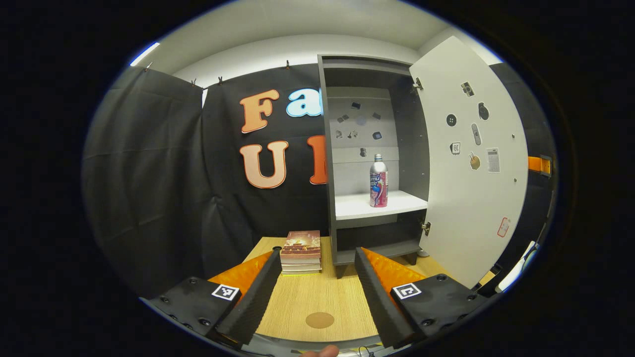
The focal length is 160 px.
1. Looking at this photo, what's the depth of the spot at pixel (268, 157)? Report lengths in cm.
92.7
2. Could you estimate how far the spot at pixel (267, 155) is from the camera? Report lengths in cm.
92.6
3. Which one is more distant from the lens: the spot at pixel (355, 183) or the spot at pixel (310, 180)?
spot at pixel (310, 180)
4. How far apart, point to point, are the spot at pixel (267, 155) and the spot at pixel (355, 183)? Report lengths in cm.
55.7
